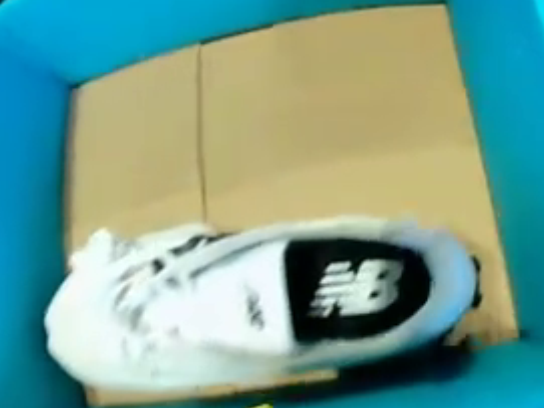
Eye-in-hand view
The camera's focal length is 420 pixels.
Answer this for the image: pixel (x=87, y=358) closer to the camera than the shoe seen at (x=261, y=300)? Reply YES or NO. NO
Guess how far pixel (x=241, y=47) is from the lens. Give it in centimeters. 34.3 centimeters
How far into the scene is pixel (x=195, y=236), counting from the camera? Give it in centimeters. 23.3 centimeters
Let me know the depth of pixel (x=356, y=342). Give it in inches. 7.7 inches
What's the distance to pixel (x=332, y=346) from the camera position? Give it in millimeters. 199 millimeters
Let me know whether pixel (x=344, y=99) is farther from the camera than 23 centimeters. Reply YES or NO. YES
